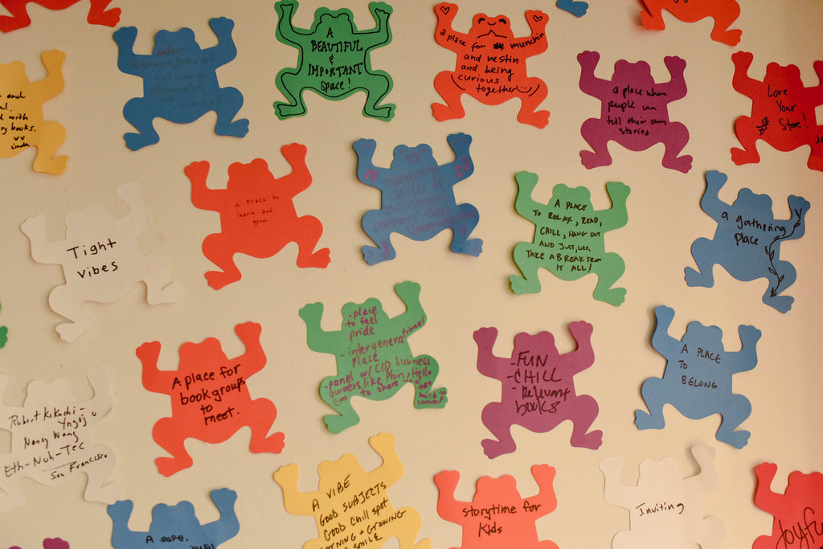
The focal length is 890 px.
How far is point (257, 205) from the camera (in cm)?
83.0
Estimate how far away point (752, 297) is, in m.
0.911
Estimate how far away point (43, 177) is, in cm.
80.3
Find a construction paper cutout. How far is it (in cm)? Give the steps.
Pixel: (100, 260)
Opposite edges: (48, 295), (159, 251)
Size in pixels = √((159 - 48)² + (295 - 251)²) = 119 px
Physical size ≈ 10.7 cm
Distance = focal length × physical size / size in pixels = 890 × 10.7 / 119 = 80.0 cm
